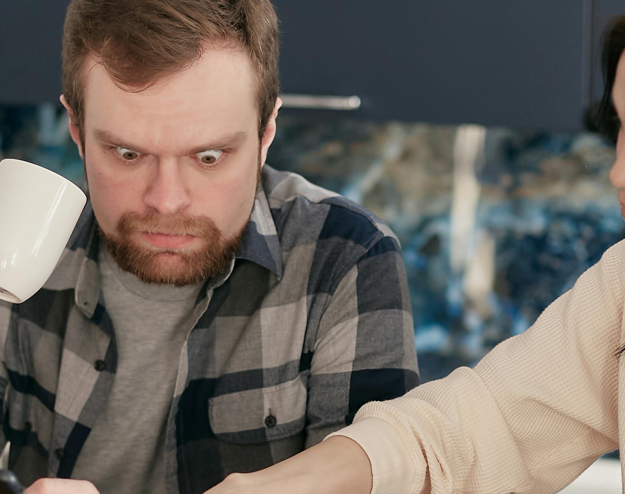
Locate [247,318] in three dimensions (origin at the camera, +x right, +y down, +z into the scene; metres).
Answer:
(-0.08, 0.09, 1.68)

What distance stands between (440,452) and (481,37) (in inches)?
38.6

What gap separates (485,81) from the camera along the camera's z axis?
7.24 ft

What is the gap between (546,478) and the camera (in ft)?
4.86

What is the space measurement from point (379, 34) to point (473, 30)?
6.5 inches

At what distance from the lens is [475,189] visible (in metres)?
2.67

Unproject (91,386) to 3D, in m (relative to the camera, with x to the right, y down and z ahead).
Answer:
(-0.28, 0.18, 1.70)

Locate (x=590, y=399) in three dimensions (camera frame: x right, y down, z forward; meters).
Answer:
(0.31, 0.17, 1.44)

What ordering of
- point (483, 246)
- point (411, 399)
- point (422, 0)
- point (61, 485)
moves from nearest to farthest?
1. point (61, 485)
2. point (411, 399)
3. point (422, 0)
4. point (483, 246)

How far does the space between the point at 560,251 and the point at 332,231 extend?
3.42 ft

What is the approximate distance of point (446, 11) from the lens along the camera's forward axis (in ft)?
7.26

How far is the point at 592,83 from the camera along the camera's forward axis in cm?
215

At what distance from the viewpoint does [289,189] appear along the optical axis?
1.78 m

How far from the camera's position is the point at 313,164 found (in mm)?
2748

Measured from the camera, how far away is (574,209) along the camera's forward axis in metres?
2.61

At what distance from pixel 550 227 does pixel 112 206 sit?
4.08 ft

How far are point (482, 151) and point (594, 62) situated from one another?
0.54 meters

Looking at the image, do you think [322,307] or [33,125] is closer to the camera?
[322,307]

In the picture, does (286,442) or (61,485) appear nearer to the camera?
(61,485)

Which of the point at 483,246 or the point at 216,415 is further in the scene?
the point at 483,246

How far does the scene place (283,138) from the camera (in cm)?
275

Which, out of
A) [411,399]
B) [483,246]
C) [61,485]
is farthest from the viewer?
[483,246]

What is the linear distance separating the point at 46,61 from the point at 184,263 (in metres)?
0.95
